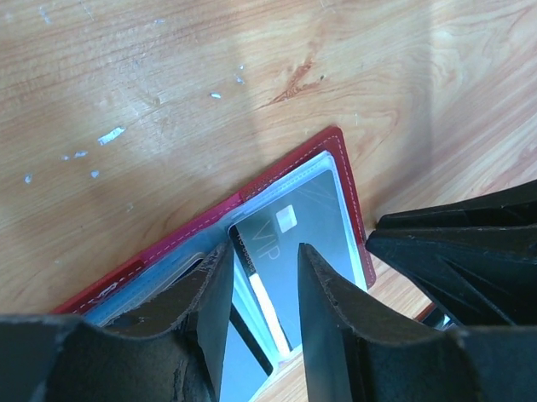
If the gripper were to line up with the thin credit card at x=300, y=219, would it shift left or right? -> Right
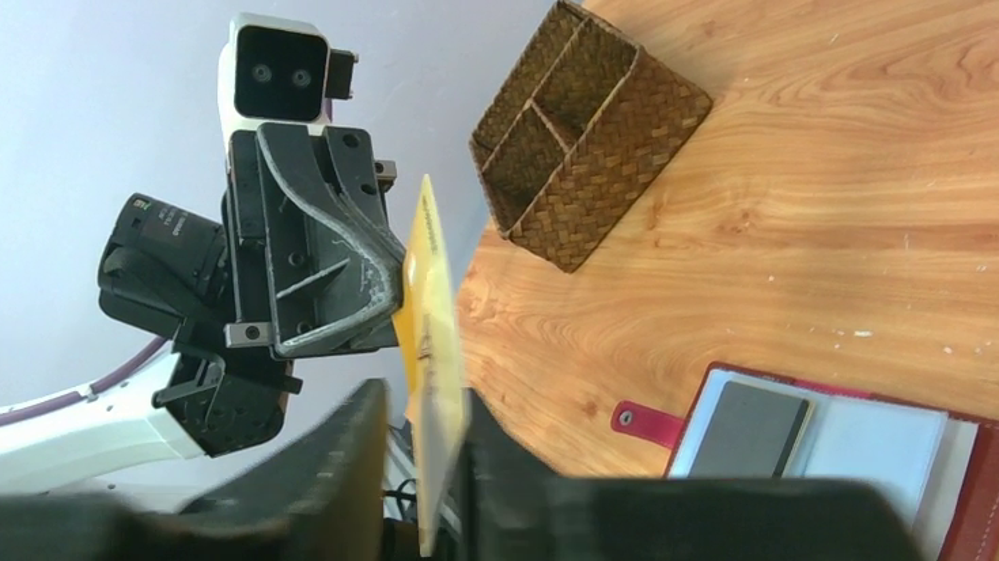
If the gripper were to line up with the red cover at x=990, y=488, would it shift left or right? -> Right
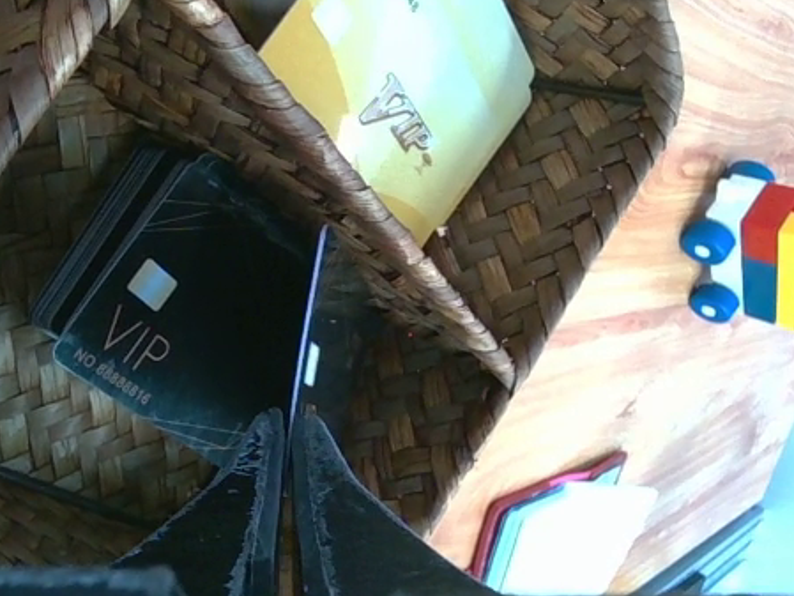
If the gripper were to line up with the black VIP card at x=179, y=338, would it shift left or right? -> Left
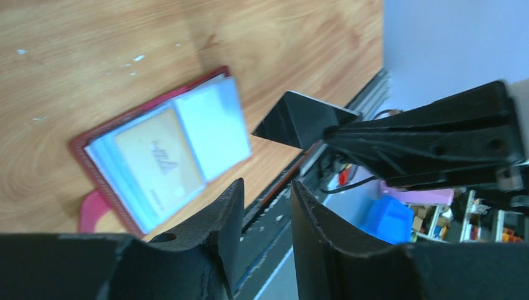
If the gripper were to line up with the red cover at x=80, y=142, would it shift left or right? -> Left
